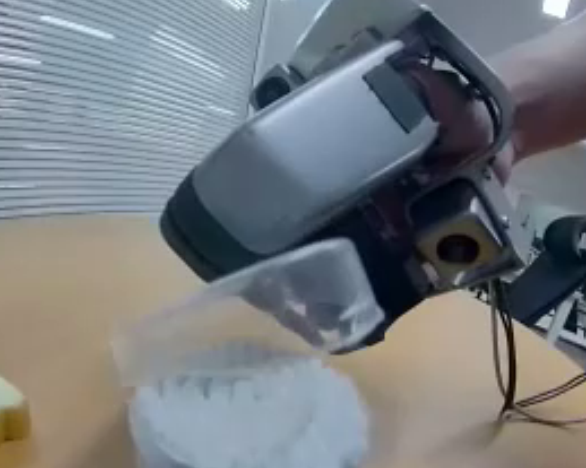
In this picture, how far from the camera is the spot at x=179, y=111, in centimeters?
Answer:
103.1cm
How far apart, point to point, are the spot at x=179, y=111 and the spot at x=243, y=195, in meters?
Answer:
1.090m
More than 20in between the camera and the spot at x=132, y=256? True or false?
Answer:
false
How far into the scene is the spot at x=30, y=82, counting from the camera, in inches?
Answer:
24.3in
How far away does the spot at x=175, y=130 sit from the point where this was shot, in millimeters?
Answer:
1031mm
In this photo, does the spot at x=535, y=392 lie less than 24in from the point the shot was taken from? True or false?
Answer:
true
